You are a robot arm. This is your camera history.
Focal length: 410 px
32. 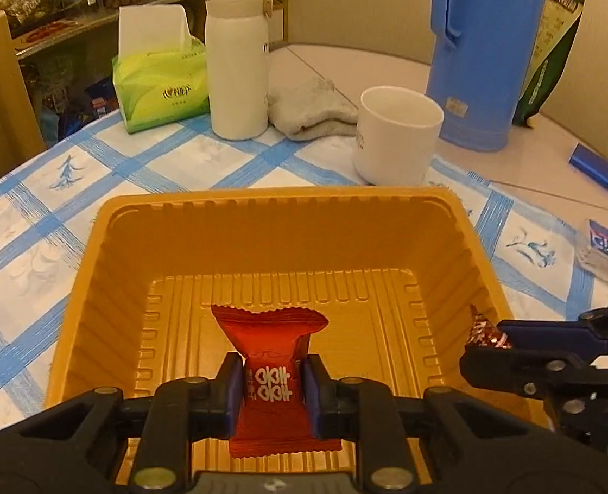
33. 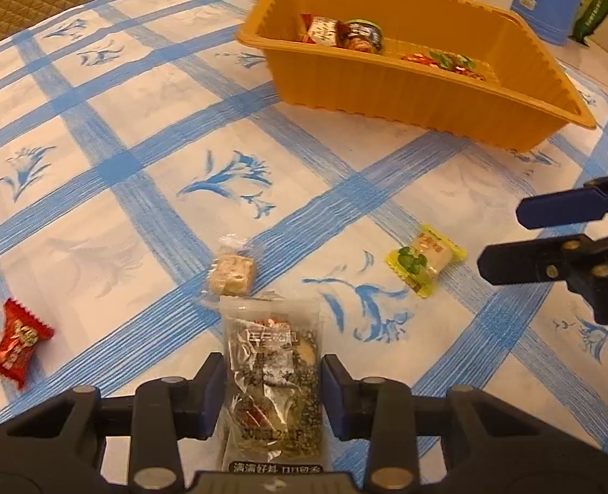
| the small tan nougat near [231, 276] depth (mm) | 199 |
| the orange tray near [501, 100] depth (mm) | 253 |
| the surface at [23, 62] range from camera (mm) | 342 |
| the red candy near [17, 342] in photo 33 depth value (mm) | 157 |
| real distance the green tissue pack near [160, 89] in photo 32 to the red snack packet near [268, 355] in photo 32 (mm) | 409 |
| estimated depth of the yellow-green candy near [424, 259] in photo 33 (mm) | 216 |
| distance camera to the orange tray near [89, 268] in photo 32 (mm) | 236 |
